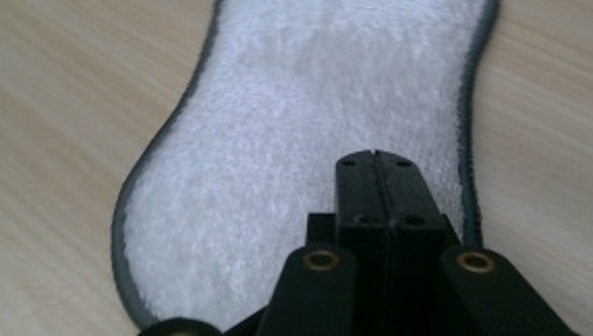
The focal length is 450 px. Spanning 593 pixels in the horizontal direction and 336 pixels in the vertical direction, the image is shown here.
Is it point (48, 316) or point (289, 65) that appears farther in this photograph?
point (289, 65)

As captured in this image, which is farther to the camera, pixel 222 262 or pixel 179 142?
pixel 179 142

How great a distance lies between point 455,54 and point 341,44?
0.130ft

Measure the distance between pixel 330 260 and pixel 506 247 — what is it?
73 mm

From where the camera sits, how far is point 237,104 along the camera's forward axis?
154mm

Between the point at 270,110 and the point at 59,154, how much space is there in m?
0.072

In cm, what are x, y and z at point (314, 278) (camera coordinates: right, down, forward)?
(0.3, 1.6, 6.6)

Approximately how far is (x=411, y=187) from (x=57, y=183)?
0.118 metres

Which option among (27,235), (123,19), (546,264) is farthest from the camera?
(123,19)

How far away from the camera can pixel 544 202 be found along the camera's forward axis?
125 mm

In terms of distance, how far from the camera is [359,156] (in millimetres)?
108

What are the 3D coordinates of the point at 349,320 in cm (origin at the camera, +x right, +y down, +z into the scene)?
(0.7, 1.9, 5.7)

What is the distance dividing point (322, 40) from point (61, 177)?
0.099 m

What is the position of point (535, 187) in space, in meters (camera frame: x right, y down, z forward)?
(0.070, 0.006, 0.127)

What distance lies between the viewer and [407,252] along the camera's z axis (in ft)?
0.242

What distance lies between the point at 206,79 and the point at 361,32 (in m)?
0.058

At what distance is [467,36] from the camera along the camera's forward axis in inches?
5.94

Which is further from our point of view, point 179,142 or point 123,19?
point 123,19

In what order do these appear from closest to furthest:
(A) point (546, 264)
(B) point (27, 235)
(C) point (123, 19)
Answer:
1. (A) point (546, 264)
2. (B) point (27, 235)
3. (C) point (123, 19)

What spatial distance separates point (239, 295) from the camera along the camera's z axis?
125 mm

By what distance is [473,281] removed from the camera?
6.4cm

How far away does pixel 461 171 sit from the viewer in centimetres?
13.0

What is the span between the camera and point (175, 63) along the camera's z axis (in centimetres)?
16.5
